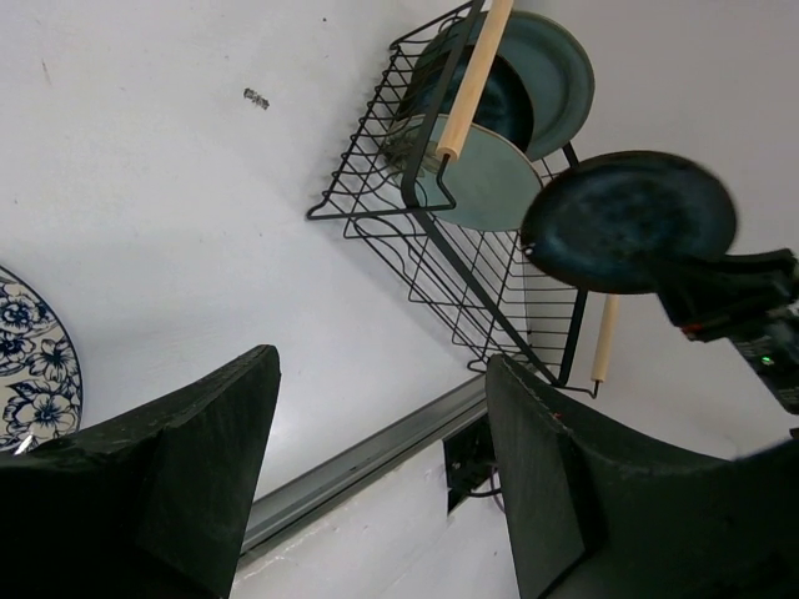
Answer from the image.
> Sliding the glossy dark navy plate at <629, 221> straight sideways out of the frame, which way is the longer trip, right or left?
left
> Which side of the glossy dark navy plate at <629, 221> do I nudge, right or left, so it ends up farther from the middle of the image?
left
